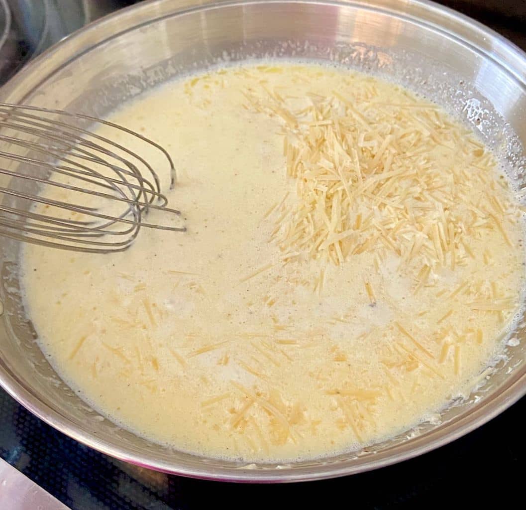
**How long do you think the pile of shredded cheese at (x=380, y=179) is in cm?**
I'd say 14.0 centimeters.

**For this image, determine the depth of the pile of shredded cheese at (x=380, y=179). (in cm)**
Looks like 38.8 centimeters.

